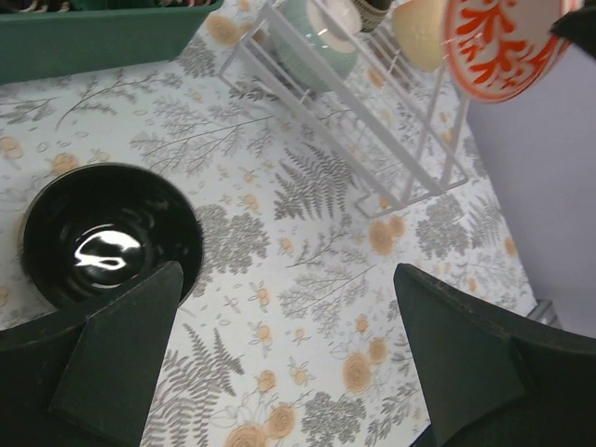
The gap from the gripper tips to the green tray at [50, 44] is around 24 centimeters.
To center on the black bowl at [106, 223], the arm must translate left.
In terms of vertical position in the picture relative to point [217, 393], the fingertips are further up.
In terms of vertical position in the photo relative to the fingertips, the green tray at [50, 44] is further up.
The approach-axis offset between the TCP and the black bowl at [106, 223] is 9 centimeters.
